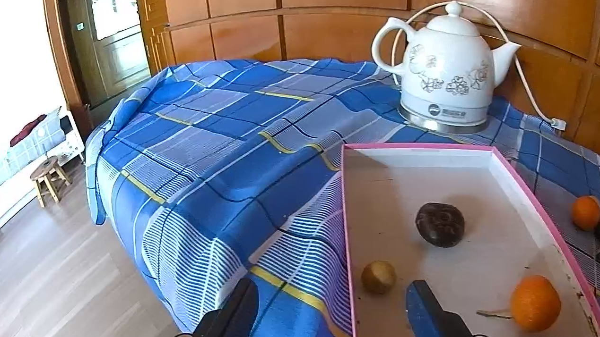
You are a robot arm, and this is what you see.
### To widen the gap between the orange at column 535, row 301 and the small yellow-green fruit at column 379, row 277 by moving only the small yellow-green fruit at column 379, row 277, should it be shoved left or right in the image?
left

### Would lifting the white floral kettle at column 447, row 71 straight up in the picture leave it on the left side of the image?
no

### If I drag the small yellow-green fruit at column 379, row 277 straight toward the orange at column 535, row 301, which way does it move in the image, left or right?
right

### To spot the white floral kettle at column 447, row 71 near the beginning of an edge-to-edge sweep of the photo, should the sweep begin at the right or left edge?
right

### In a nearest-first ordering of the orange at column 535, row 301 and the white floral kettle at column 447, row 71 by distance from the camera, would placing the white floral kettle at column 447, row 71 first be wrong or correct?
wrong

